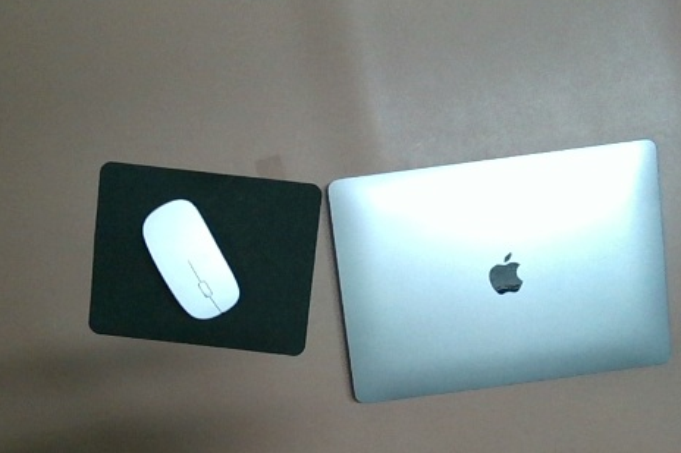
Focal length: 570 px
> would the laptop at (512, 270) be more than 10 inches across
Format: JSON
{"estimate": false}
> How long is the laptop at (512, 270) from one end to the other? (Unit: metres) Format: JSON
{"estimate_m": 0.301}
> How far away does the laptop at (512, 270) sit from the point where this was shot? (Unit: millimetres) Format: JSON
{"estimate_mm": 525}
